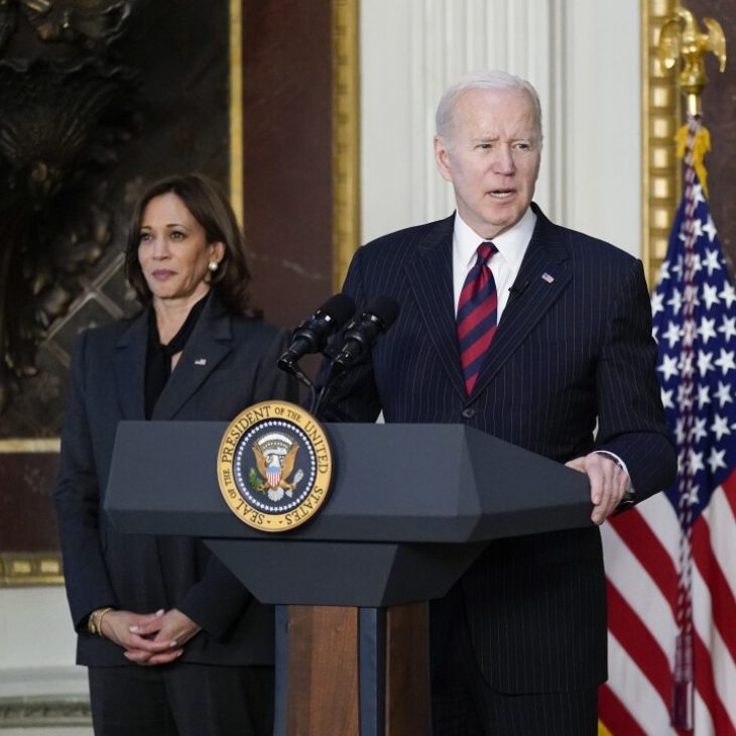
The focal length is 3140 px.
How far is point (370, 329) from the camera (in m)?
4.324
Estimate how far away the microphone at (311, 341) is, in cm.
428.5
